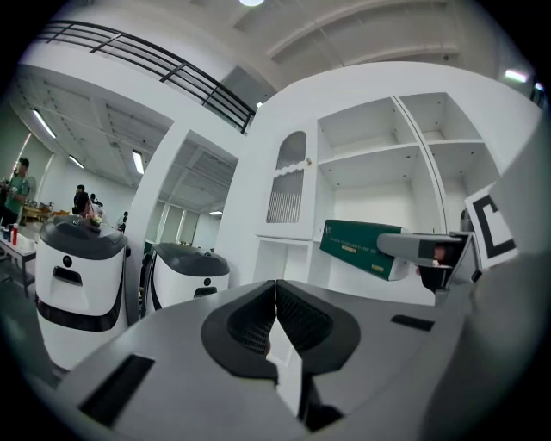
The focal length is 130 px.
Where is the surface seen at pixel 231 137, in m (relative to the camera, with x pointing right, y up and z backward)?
(-0.621, 1.196, -1.666)

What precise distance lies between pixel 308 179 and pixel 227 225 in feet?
3.690

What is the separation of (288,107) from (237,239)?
165.6 cm

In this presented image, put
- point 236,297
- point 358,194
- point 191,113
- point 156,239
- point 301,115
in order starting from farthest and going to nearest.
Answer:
point 156,239, point 191,113, point 301,115, point 358,194, point 236,297

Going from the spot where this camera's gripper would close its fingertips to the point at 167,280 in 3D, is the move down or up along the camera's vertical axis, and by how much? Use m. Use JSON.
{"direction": "down", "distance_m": 0.301}

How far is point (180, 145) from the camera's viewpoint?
3.828 ft

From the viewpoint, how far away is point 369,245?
0.544 feet

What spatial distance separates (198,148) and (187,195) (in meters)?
3.052

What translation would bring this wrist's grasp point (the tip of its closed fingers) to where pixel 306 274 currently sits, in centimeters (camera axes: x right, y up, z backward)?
(10.3, -13.3, -30.2)

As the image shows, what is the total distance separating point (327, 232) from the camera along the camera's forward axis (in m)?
0.257

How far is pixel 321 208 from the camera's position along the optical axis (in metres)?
0.504

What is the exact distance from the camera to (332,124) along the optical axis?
574 millimetres

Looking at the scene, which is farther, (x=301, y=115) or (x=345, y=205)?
(x=301, y=115)

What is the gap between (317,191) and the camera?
0.478 m

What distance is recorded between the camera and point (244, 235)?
112.3 cm

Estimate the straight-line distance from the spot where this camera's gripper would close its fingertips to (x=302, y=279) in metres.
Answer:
0.640

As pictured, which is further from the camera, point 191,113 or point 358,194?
point 191,113

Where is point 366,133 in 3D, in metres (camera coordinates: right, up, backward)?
(0.514, 0.481, -0.555)

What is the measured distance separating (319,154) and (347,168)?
0.137 meters

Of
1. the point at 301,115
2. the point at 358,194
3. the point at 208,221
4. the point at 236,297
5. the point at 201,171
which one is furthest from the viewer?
the point at 208,221

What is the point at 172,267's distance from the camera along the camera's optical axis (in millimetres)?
613

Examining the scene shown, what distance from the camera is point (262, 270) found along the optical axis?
0.616 metres

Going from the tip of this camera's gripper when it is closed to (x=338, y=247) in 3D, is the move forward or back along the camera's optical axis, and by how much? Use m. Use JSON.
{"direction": "forward", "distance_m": 0.111}

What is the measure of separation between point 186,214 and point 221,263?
593.2 centimetres

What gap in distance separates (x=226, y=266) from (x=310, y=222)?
0.749m

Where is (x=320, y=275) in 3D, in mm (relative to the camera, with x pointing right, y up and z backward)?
(191, -229, -491)

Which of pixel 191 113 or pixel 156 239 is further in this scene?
pixel 156 239
